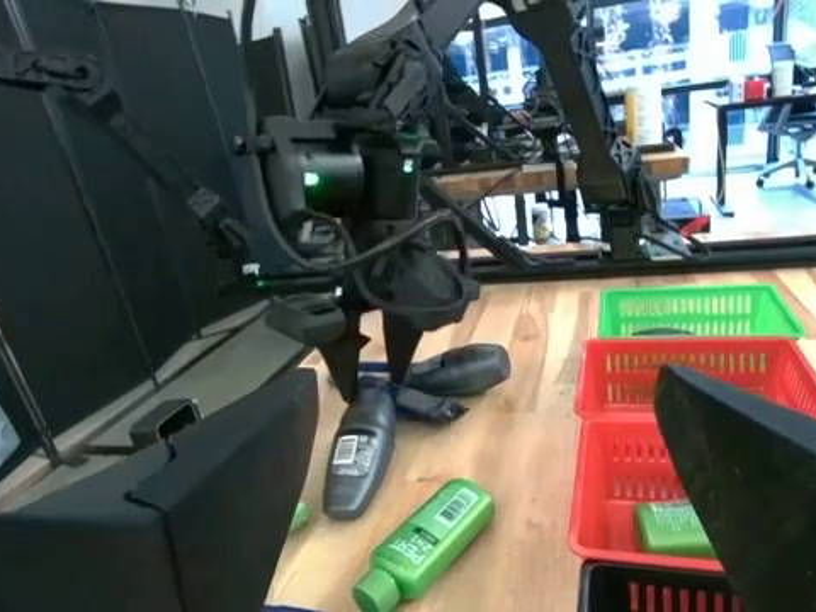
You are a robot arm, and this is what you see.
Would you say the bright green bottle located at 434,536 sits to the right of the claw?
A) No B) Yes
A
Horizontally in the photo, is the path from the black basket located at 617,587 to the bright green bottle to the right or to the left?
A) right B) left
B
